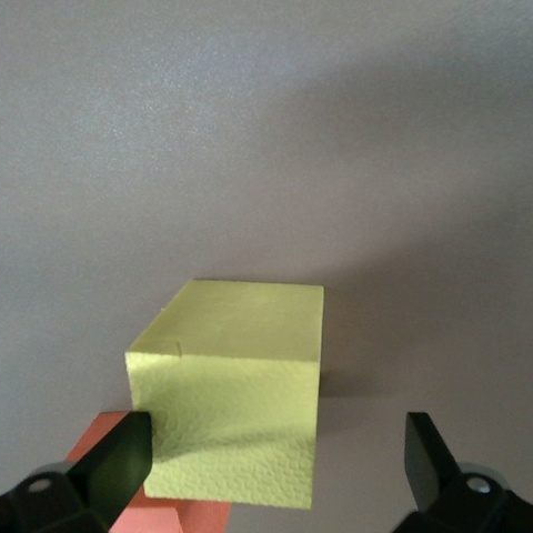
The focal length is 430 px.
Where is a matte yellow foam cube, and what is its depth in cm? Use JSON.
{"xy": [225, 365], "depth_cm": 13.1}
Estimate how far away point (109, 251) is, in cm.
18.8
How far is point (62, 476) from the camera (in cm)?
10.6
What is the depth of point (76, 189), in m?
0.179
